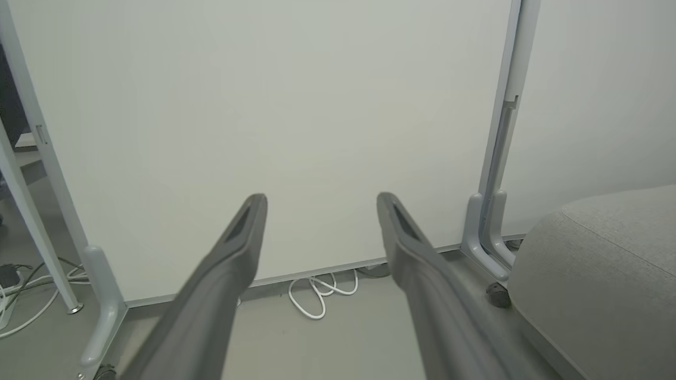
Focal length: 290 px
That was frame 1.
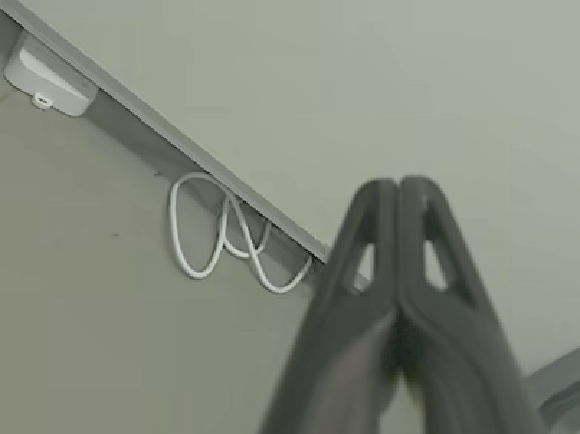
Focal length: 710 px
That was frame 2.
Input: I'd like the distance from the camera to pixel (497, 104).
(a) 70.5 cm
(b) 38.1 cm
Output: a
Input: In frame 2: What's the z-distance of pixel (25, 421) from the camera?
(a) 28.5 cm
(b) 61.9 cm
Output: b
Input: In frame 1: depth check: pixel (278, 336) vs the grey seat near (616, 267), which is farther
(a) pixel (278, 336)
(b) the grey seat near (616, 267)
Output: a
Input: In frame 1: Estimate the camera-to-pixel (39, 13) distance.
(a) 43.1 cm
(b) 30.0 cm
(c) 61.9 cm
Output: a
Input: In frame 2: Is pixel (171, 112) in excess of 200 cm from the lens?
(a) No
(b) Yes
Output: a
